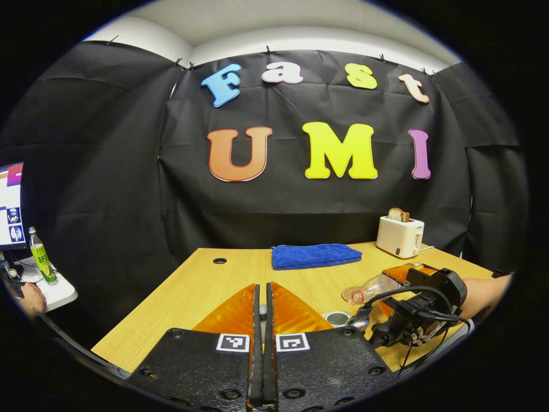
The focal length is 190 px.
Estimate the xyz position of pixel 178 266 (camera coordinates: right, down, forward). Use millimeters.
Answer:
(-490, 352, 796)

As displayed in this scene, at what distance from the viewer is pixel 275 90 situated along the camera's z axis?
0.774 m

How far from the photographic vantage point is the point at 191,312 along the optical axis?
1.027ft

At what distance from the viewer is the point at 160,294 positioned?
35.3cm

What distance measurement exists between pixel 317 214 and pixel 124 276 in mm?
905

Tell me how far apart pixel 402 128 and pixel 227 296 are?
1.115 m

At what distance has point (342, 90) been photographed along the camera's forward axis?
2.404 feet

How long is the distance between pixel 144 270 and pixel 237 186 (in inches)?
24.68

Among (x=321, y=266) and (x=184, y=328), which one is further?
(x=321, y=266)

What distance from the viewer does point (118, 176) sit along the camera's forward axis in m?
0.543

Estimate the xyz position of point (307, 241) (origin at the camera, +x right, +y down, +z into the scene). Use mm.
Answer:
(145, 174, 777)

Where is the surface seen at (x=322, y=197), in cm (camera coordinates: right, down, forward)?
(20.6, -4.0, 75.8)

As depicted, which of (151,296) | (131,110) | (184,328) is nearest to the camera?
(184,328)

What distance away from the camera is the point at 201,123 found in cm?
79.6

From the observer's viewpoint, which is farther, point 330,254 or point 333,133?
point 333,133

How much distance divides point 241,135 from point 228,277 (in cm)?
69.0

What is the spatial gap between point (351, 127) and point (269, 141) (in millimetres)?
396

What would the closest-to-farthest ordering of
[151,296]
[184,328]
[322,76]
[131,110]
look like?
[184,328] → [151,296] → [131,110] → [322,76]

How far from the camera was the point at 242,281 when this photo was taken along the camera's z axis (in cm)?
49.4

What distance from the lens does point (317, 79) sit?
74.8 cm

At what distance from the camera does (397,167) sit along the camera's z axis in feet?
2.347

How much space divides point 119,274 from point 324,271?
2.710ft

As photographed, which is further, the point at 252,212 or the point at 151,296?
the point at 252,212
